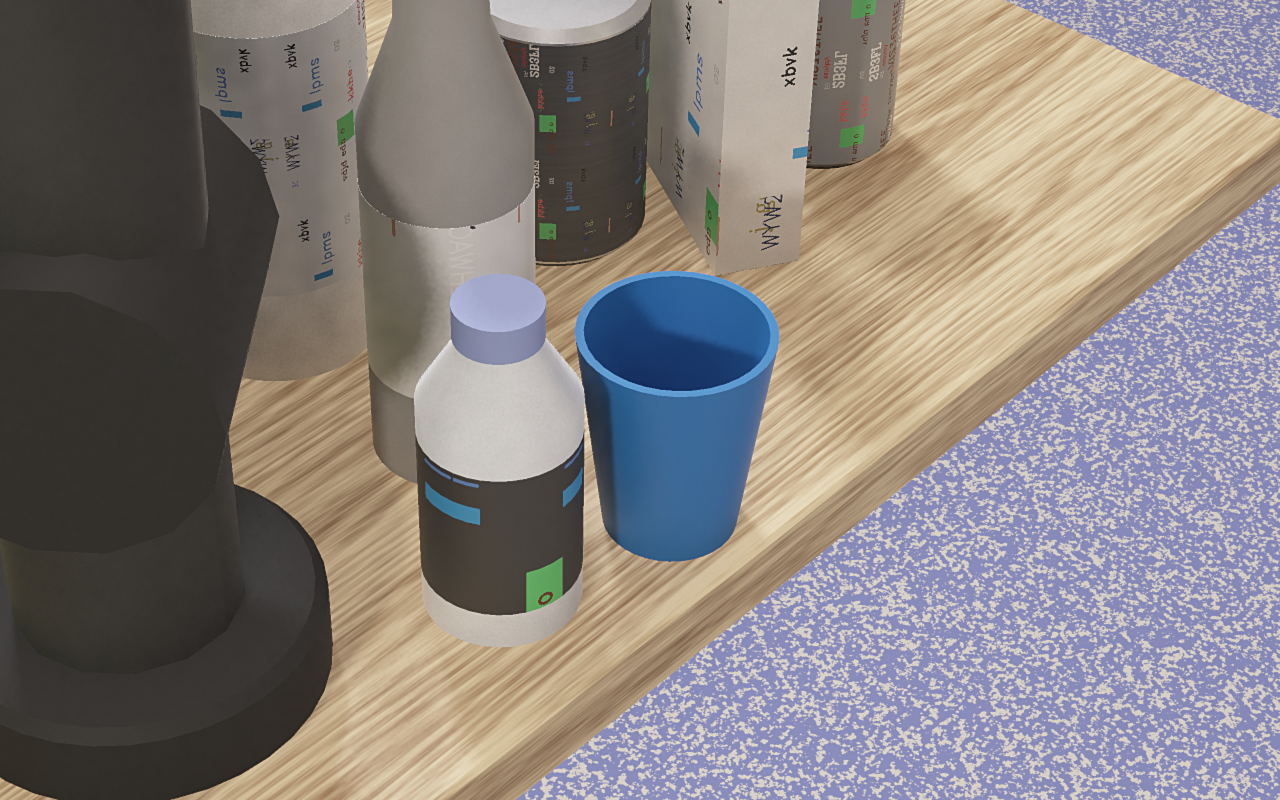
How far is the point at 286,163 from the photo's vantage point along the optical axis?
0.89 meters

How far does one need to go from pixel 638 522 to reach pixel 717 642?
4.249 ft

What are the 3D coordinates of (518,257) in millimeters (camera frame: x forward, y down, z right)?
(861, -48, -41)

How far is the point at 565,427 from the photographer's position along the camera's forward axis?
803mm

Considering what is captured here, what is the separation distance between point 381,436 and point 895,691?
1.26 meters

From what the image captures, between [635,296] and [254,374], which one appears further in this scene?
[254,374]

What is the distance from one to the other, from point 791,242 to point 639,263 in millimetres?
62

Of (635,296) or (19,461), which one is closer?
(19,461)

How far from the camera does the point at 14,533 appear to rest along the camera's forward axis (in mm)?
729

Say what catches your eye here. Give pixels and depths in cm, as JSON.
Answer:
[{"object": "bottle", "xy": [500, 470], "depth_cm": 79.9}, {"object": "can", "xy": [583, 118], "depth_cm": 96.8}]

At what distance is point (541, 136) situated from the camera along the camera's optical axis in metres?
0.97

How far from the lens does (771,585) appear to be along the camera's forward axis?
910 mm

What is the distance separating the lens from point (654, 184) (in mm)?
1061

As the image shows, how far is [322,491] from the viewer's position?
907 millimetres

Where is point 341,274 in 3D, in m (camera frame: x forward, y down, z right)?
(0.937, -0.046, -0.111)

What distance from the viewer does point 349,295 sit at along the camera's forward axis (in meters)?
0.95

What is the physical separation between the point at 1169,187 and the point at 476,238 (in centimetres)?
36.0

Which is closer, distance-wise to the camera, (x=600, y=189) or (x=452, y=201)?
(x=452, y=201)
